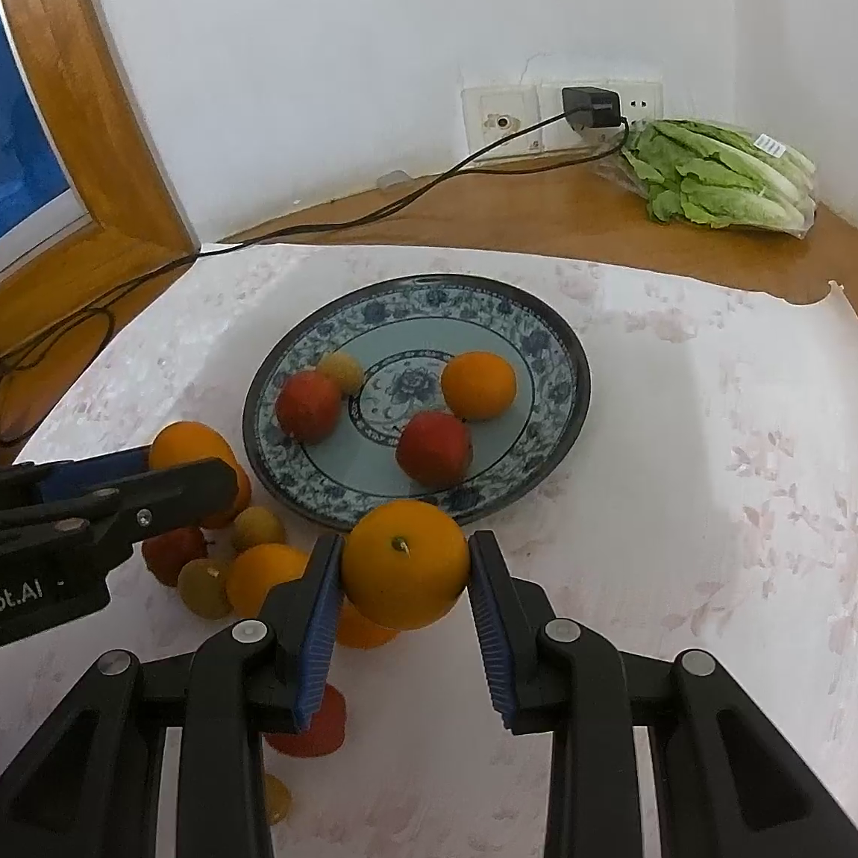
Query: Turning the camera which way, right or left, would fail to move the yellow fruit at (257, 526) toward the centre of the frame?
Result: Right
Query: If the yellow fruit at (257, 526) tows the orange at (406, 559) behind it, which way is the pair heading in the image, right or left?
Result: Left
